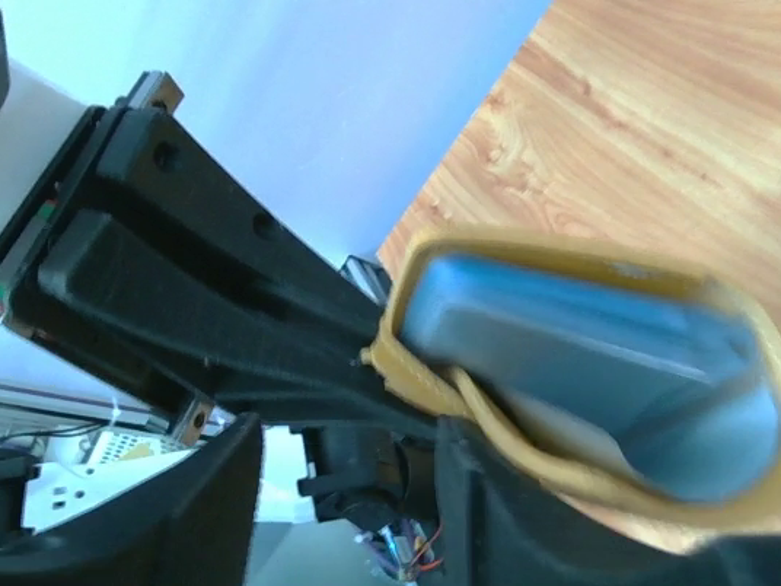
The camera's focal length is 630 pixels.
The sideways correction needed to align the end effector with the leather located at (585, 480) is 4.9 cm to the right.
